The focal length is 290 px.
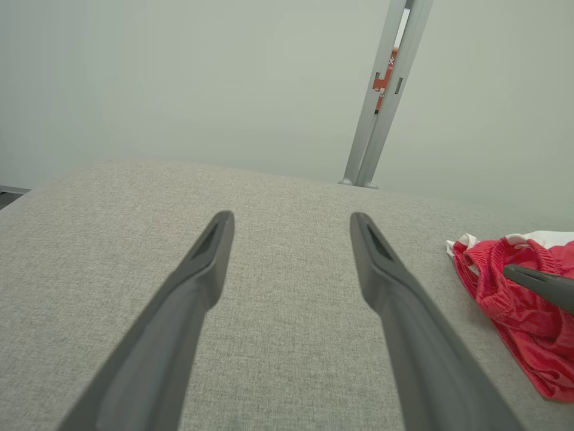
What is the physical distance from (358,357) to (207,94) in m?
0.628

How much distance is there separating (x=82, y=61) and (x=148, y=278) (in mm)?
646

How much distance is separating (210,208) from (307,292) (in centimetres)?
15.1

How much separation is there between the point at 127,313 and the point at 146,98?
60.4cm

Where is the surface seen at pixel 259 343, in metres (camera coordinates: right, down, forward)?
(-0.019, 0.088, 0.205)

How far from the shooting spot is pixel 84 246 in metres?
0.258

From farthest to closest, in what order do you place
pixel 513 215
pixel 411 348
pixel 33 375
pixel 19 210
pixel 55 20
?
pixel 55 20 > pixel 513 215 > pixel 19 210 > pixel 33 375 > pixel 411 348

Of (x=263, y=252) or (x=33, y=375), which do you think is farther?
(x=263, y=252)

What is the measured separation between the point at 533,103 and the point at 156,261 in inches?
32.64

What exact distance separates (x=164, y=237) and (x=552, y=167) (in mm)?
917

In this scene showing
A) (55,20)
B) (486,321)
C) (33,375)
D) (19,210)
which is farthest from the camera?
(55,20)

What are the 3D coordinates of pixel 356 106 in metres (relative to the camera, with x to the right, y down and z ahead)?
(0.159, -0.248, 0.662)

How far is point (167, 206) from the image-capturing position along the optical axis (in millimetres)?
322

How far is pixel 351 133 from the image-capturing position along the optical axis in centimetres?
69.7

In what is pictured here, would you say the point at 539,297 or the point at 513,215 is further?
the point at 513,215

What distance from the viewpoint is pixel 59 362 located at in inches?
6.94

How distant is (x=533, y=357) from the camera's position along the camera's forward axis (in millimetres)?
211

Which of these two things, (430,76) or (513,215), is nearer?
(513,215)

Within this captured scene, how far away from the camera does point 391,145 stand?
0.712 m

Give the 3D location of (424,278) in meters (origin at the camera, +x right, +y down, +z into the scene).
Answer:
(0.129, 0.059, 0.278)

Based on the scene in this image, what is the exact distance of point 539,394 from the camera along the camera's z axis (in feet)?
0.658

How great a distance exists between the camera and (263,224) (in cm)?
31.8

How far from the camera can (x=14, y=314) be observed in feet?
0.644
